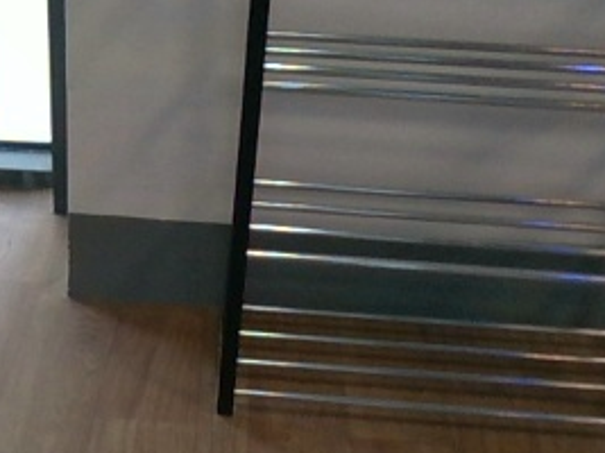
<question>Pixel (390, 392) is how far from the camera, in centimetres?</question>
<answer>About 97.8 cm</answer>
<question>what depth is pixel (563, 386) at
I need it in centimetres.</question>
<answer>About 99.6 cm</answer>
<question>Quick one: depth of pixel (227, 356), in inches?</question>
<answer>About 35.5 in</answer>
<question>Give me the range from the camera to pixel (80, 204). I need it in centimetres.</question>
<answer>About 103.5 cm</answer>
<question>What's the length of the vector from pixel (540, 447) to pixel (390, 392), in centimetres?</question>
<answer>About 15.7 cm</answer>
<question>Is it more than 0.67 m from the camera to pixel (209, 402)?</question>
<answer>Yes</answer>
